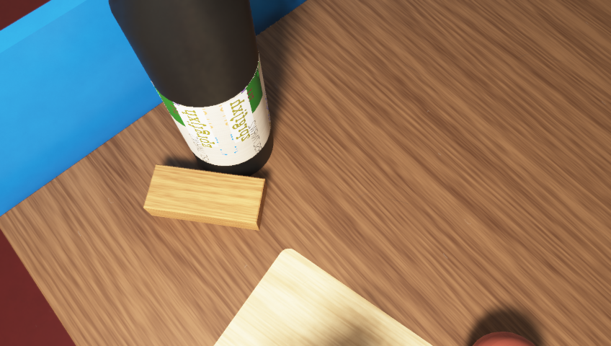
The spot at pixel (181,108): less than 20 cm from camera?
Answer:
No.
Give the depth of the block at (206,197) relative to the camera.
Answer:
I'd say 45.9 cm.
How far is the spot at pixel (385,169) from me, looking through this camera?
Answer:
50.0 cm, roughly.
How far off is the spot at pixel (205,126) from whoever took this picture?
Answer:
Its depth is about 38.2 cm.
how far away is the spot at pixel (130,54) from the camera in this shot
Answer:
I'd say 47.2 cm.
